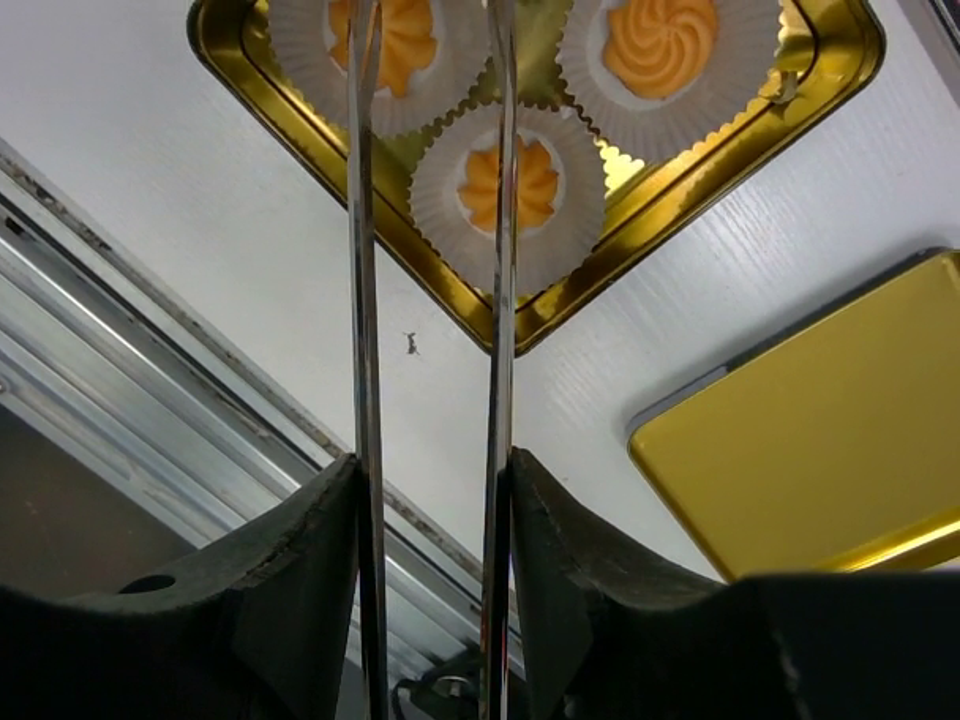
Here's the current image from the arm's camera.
With the gripper at the image centre, which of its sides is more likely to bump the rectangular gold-lined tin at (831, 38), right or left? -> right
After spinning the image a full circle, would the rectangular gold-lined tin at (831, 38) lie left or right of centre? -> right
